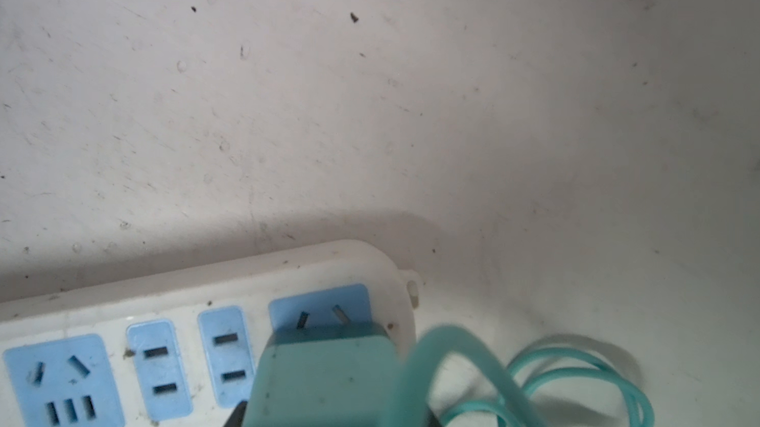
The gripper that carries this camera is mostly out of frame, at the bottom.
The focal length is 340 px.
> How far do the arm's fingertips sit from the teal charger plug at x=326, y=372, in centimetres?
1.3
